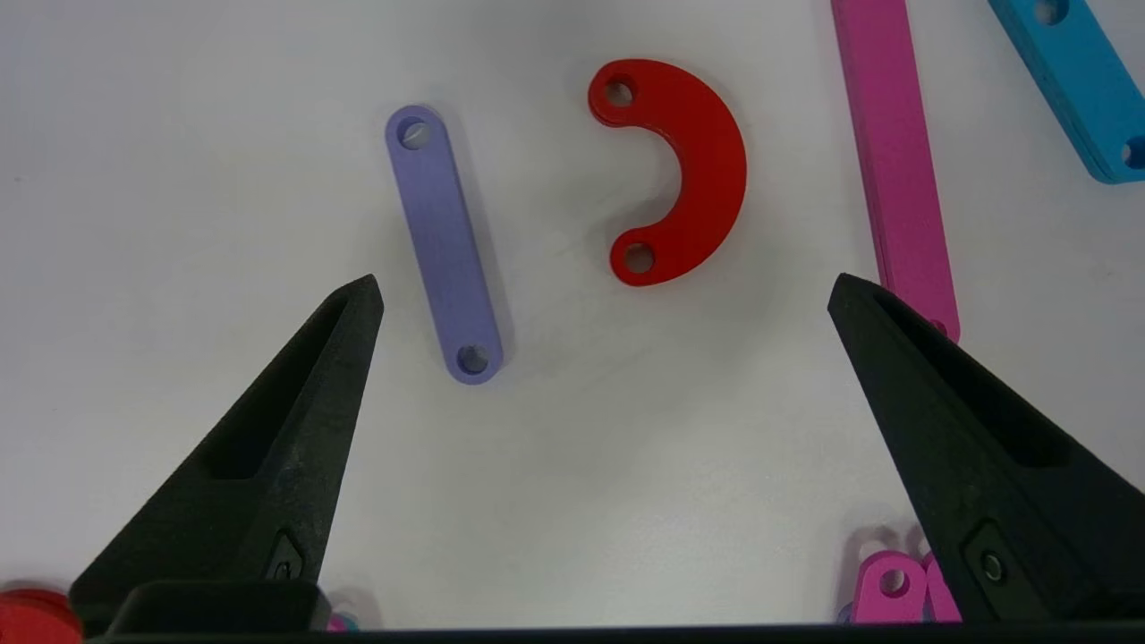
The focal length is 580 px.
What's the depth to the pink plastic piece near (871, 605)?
About 17.8 centimeters from the camera.
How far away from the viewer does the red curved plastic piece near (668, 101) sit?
I'd estimate 17.5 centimeters.
